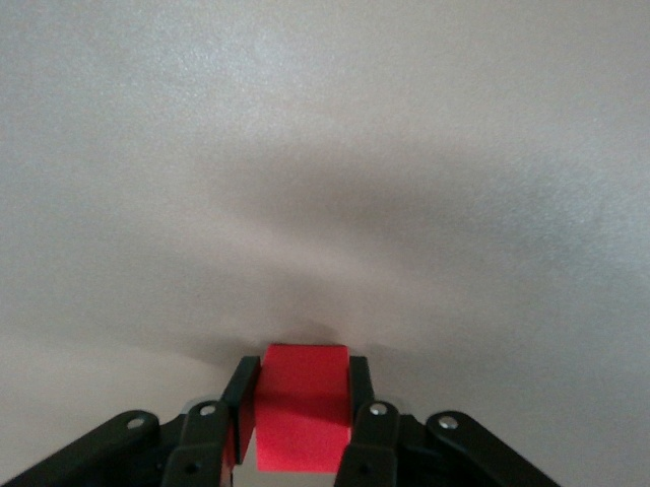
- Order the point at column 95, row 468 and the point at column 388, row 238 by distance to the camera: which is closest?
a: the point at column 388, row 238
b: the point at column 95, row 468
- b
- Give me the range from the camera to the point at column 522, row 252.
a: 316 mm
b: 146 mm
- b
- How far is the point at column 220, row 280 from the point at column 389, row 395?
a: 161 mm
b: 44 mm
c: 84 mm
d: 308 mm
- c
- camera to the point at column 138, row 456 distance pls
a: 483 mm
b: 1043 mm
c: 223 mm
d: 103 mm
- d
